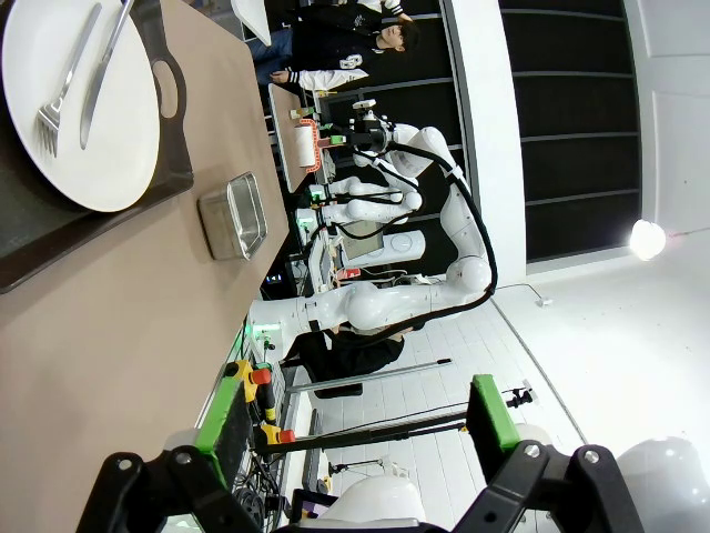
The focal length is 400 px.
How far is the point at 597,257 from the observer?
4.934 m

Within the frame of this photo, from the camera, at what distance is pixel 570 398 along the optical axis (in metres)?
2.905

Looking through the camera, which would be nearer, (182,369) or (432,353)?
(182,369)

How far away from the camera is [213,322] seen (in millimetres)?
565

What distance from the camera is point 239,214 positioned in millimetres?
728

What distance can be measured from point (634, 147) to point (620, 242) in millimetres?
1385

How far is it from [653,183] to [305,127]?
17.842ft

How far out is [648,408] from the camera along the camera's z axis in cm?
246.1

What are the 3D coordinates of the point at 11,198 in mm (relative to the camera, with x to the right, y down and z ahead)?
(-245, -54, 211)

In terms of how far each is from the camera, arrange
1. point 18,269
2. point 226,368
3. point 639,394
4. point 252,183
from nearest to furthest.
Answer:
1. point 18,269
2. point 252,183
3. point 226,368
4. point 639,394

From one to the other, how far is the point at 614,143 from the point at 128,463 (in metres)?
5.864

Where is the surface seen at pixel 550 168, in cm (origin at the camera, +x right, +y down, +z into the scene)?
(250.9, -133.0, 458.8)

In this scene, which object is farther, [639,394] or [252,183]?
[639,394]

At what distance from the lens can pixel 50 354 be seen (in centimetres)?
23.9

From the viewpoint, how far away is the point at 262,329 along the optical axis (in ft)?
3.700

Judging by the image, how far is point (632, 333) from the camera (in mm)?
3340

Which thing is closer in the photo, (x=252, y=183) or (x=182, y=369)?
(x=182, y=369)

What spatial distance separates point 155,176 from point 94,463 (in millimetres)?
336

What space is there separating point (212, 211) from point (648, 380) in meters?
3.632

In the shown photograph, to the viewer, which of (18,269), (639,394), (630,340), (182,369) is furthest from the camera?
(630,340)

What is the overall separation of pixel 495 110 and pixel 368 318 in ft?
13.701

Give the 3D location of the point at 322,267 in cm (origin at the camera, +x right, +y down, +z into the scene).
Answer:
(-20.2, -3.9, 261.5)

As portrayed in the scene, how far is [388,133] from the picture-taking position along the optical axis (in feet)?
3.661
